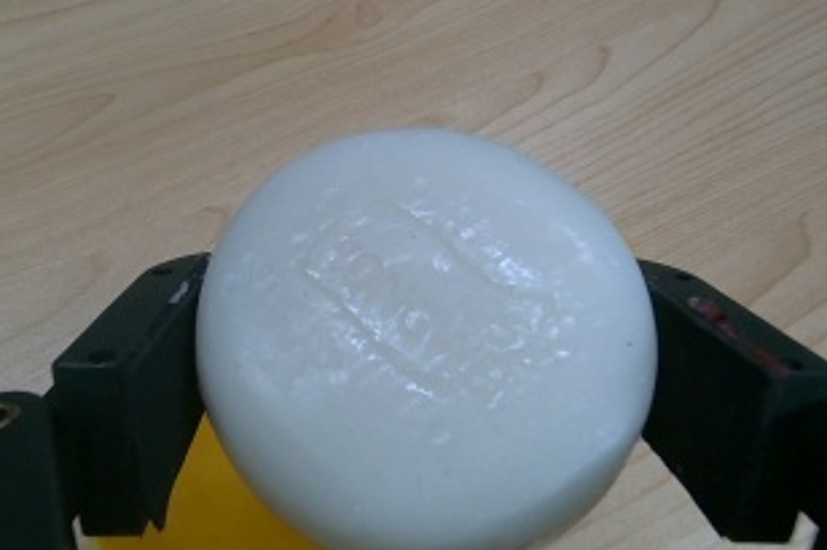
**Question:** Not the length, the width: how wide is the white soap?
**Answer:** approx. 6.0 centimetres

